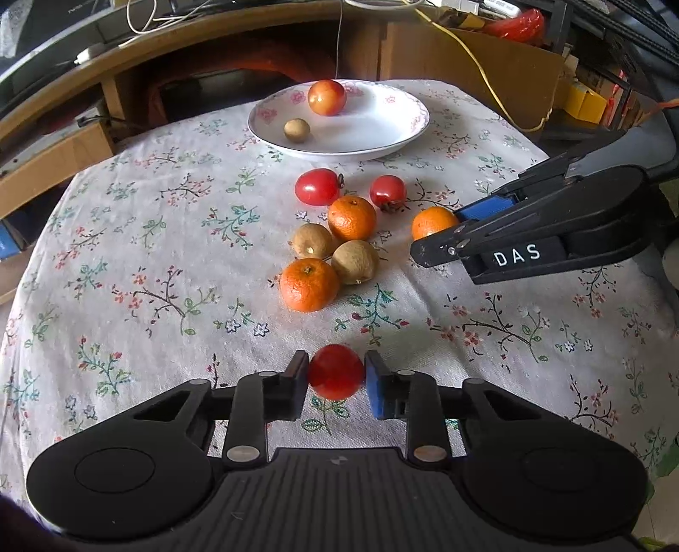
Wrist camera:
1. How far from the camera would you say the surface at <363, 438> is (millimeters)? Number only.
142
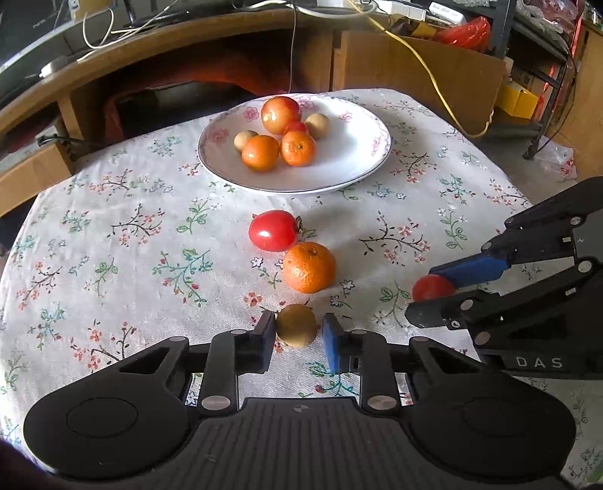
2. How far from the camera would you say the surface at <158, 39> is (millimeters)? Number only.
229
